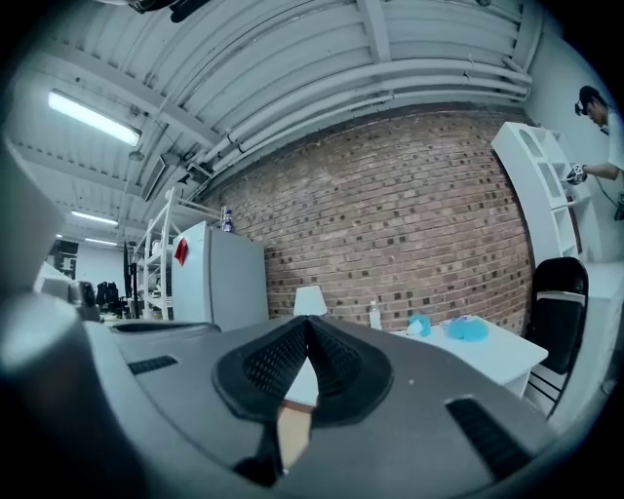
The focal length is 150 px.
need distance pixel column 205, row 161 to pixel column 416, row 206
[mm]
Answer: Around 2101 millimeters, point to point.
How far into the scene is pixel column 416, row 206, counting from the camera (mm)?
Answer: I'd estimate 844 millimeters.
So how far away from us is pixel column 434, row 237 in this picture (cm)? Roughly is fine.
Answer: Roughly 78 centimeters from the viewpoint.
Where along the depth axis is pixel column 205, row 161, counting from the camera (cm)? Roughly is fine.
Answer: It's 135 centimeters away.
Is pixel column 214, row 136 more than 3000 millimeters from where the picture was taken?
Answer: No.
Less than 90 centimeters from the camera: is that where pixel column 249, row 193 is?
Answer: No.
